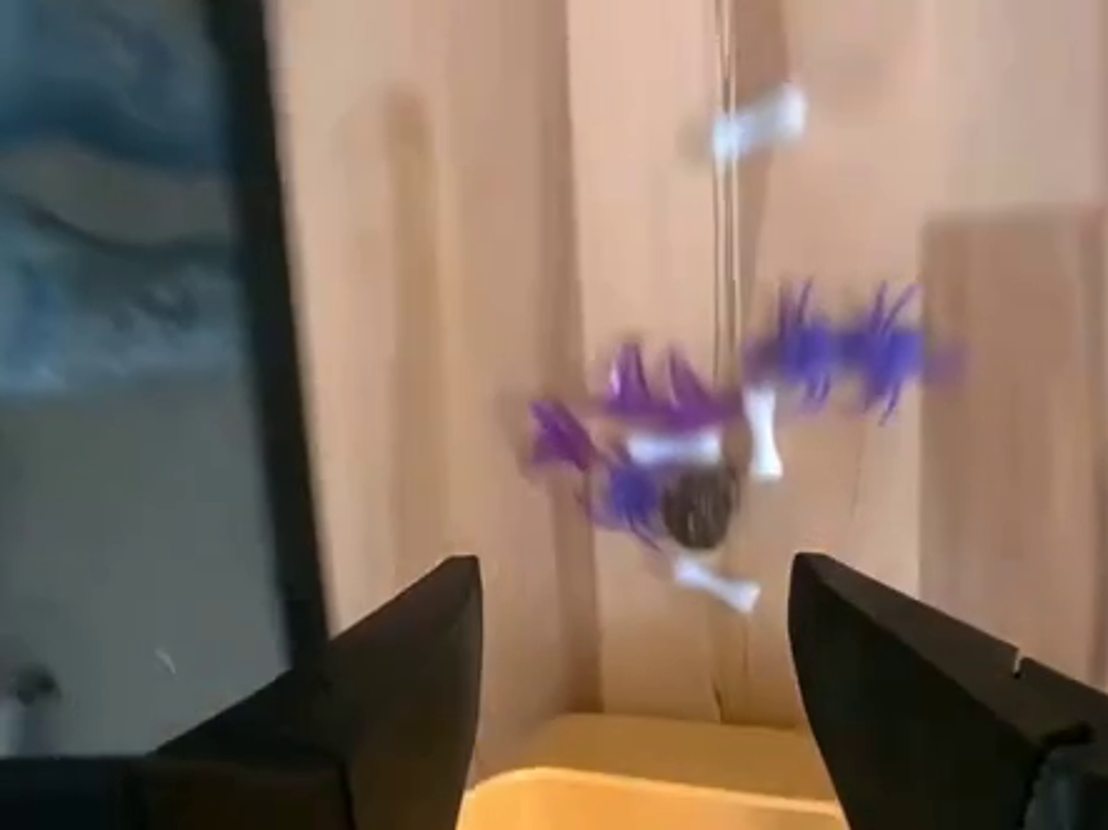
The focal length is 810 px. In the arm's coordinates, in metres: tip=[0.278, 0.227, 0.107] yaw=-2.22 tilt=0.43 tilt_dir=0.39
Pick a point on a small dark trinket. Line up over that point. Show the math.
Small dark trinket: pixel (701, 491)
Spot straight below the gripper: (770, 460)
Gap right in the picture ≈ -0.018 m
Gap up in the picture ≈ -0.010 m
Picture right, in the arm's axes = (cos(yaw), sin(yaw)) = (cos(-2.22), sin(-2.22)) = (-0.605, -0.797)
Picture up, in the arm's axes = (-sin(yaw), cos(yaw)) = (0.797, -0.605)
Move = gap right * picture right + gap up * picture up = -0.018 * (-0.605, -0.797) + (-0.010) * (0.797, -0.605) = (0.003, 0.020) m
Goal = tip + move = (0.278, 0.227) + (0.003, 0.020) = (0.281, 0.247) m
Distance to move = sqrt(0.003^2 + 0.020^2) = 0.02022 m
Already lined up (within 0.02 m)? 0.02022 >= 0.02, so no
